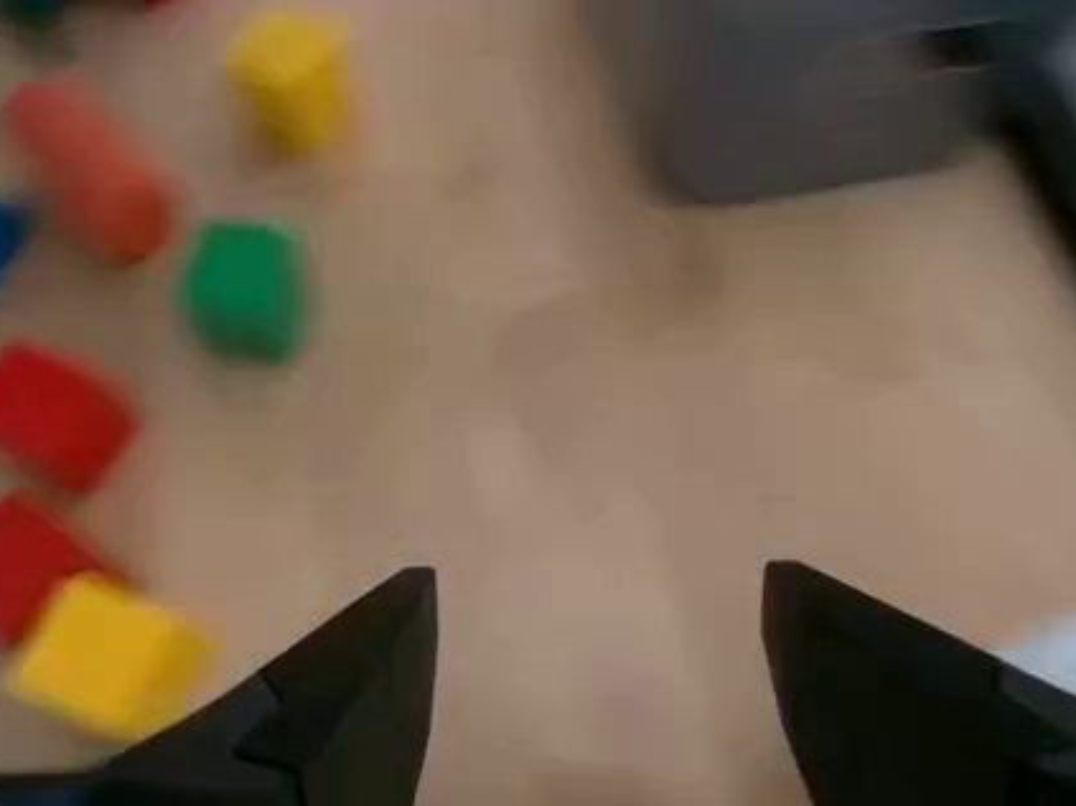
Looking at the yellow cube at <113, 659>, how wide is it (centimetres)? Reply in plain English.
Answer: Maybe 4.0 cm.
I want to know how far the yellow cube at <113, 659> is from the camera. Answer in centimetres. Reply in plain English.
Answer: Roughly 19.1 cm from the viewpoint.
